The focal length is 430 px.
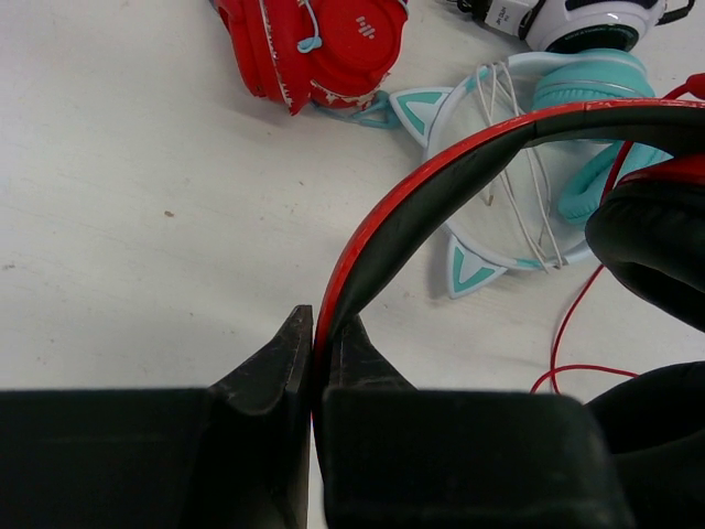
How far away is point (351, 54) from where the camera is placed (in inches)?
11.87

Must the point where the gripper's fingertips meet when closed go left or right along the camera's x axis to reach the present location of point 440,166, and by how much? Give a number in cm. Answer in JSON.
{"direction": "right", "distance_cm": 3.1}

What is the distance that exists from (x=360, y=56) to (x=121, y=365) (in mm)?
288

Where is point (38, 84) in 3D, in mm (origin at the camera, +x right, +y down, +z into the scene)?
(-232, -140, 324)

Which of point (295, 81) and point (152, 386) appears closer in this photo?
point (295, 81)

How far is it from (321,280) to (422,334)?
97mm

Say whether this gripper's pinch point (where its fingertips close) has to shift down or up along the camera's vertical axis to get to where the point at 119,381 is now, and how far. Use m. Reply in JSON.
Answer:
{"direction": "down", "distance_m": 0.069}

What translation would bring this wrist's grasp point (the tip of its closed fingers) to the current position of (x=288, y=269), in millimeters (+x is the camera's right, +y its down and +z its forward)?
(-40, -16, 199)

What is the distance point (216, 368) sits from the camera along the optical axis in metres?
0.336

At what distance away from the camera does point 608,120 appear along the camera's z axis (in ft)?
0.381

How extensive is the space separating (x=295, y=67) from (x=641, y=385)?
0.263 meters

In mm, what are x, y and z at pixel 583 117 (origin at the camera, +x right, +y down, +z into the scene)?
(65, -41, 116)

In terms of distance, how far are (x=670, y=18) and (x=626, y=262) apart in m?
0.325

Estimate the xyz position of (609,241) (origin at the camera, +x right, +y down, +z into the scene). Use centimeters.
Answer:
(8.5, -0.9, 13.7)

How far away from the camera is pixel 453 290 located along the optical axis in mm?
346

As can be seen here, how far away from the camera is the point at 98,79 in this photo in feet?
1.087

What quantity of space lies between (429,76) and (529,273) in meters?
0.194

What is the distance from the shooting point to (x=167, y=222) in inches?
13.20

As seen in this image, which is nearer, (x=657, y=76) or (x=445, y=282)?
(x=445, y=282)

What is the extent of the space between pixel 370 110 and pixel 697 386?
292mm

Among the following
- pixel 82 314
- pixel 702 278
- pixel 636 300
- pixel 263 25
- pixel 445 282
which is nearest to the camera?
pixel 702 278

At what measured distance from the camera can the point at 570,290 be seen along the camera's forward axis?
389mm

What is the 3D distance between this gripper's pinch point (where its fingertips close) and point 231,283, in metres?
0.209

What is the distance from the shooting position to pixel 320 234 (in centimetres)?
35.4

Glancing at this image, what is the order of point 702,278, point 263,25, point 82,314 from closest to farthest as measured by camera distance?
point 702,278 → point 263,25 → point 82,314

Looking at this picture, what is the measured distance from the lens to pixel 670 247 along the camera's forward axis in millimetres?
120

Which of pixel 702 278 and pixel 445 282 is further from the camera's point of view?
pixel 445 282
